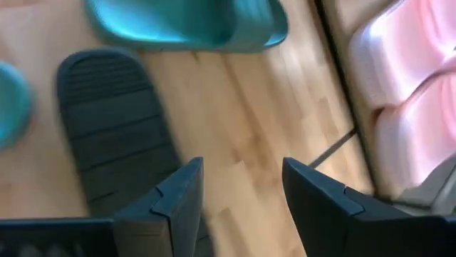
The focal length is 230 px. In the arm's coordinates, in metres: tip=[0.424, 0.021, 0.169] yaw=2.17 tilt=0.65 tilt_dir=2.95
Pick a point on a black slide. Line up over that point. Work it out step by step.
Black slide: pixel (111, 113)
Going straight down, the gripper lands at: (173, 157)
Gap right in the picture ≈ -0.056 m
Gap up in the picture ≈ 0.039 m
Picture right, in the arm's axes = (cos(yaw), sin(yaw)) = (cos(2.17), sin(2.17)) = (-0.564, 0.826)
Picture up, in the arm's axes = (-sin(yaw), cos(yaw)) = (-0.826, -0.564)
Move = gap right · picture right + gap up · picture up = -0.056 · (-0.564, 0.826) + 0.039 · (-0.826, -0.564) = (-0.001, -0.068) m
Target = tip + move = (0.424, 0.021) + (-0.001, -0.068) = (0.423, -0.047) m
Distance to move = √((-0.001)² + (-0.068)²) = 0.068 m
Lined up before moving (within 0.02 m)? 0.068 ≥ 0.02, so no
